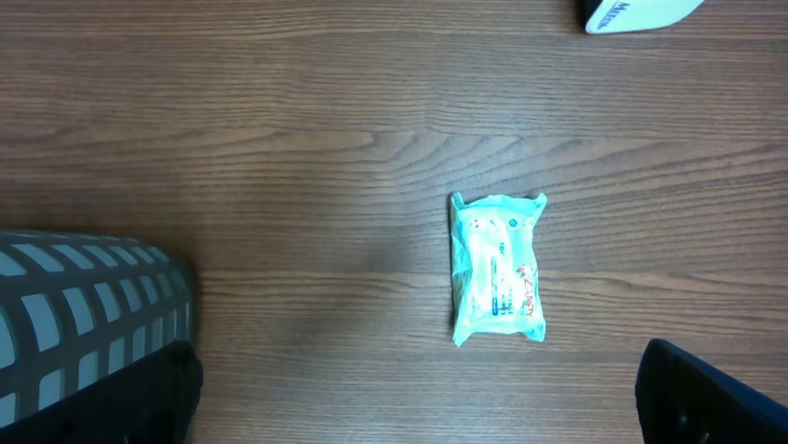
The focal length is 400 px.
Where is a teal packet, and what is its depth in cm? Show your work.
Location: (494, 259)
Opposite edges: (498, 195), (498, 332)
Size in pixels = 332 - 195 = 137 px
Real size ≈ 11.5 cm
Depth = focal length * real size / size in pixels = 400 * 11.5 / 137 = 33.6 cm
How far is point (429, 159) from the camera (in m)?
0.353
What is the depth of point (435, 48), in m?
0.351
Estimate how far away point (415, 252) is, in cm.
35.4
